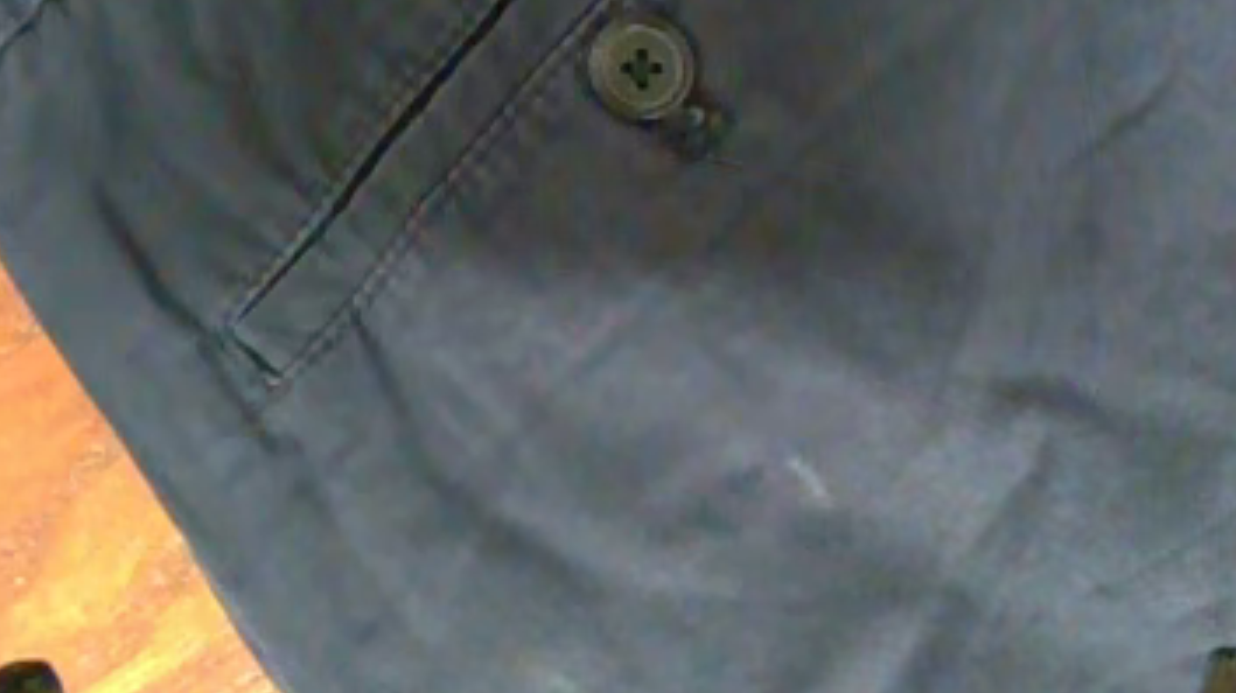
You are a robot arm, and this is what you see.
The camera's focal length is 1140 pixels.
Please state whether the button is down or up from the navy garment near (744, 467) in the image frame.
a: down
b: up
b
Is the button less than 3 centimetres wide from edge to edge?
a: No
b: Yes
b
